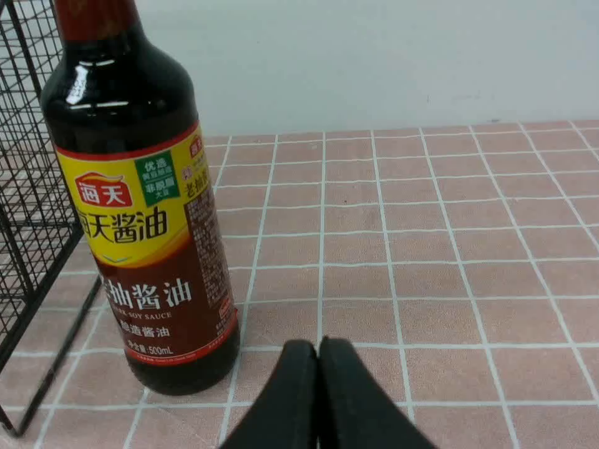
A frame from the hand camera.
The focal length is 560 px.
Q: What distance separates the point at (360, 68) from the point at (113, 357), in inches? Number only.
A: 13.7
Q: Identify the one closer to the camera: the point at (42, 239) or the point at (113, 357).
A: point at (113, 357)
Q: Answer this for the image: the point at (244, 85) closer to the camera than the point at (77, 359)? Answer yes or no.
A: no
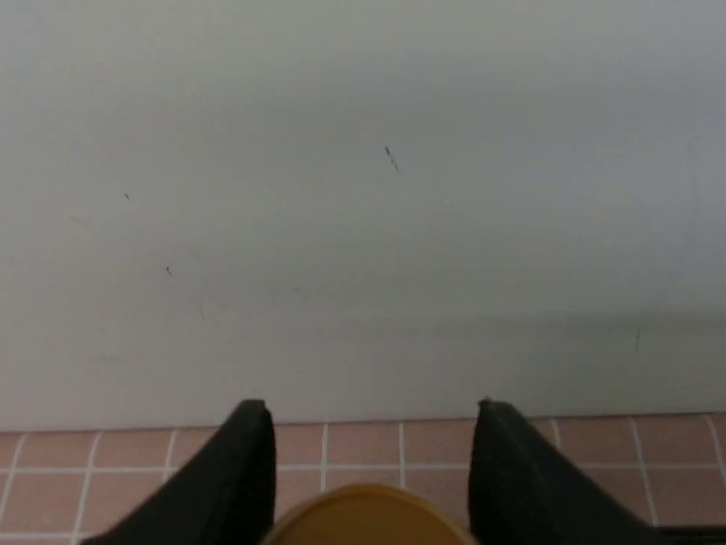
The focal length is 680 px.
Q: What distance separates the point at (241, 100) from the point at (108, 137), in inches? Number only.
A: 2.0
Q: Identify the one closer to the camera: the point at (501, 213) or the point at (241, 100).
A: point at (241, 100)
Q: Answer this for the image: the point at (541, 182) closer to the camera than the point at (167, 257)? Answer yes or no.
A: yes
